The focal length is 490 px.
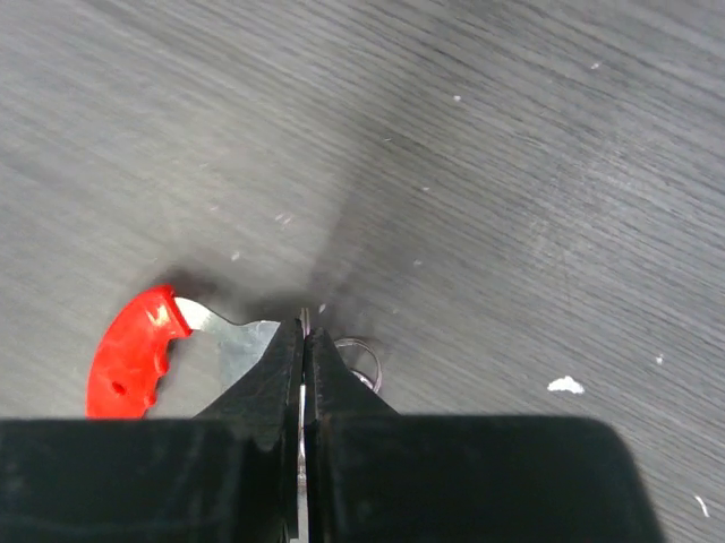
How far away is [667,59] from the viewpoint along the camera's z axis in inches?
4.82

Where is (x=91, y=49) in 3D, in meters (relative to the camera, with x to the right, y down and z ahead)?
(-0.083, -0.068, 0.142)

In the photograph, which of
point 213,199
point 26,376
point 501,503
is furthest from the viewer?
point 26,376

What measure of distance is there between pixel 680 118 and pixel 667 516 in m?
0.137

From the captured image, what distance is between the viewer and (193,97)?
14.4cm

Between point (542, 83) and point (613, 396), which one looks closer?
point (542, 83)

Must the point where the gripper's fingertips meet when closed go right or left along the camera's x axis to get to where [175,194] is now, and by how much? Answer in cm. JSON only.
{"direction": "left", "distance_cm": 4.5}

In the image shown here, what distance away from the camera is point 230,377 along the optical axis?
0.605ft

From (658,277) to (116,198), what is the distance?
171 mm

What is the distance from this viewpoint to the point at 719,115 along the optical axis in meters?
0.126

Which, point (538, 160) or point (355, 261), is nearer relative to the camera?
point (538, 160)

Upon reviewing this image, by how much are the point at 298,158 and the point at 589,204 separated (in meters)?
0.082

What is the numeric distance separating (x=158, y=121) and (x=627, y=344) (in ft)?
0.523

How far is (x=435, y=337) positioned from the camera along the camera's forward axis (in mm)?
165

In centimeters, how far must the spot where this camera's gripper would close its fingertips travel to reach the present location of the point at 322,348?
3.0

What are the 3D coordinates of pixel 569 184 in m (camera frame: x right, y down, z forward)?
(0.055, -0.023, 0.138)

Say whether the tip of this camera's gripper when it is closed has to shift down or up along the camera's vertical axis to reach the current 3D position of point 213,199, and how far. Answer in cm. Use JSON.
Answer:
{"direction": "up", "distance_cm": 4.3}

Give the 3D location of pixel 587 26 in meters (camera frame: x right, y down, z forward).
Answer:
(0.053, -0.058, 0.122)

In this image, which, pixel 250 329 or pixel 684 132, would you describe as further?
pixel 250 329

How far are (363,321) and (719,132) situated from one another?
10.8 cm

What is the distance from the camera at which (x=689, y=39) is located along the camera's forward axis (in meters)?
0.120

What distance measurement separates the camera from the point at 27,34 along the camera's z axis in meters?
0.143

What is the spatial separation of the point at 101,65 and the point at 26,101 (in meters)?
0.033

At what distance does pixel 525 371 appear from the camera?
164mm

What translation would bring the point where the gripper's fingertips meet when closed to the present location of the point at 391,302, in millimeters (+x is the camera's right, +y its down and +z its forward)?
(27, -10, 14)

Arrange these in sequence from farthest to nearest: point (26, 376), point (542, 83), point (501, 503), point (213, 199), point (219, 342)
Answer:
point (26, 376)
point (219, 342)
point (213, 199)
point (542, 83)
point (501, 503)

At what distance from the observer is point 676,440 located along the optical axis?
166 millimetres
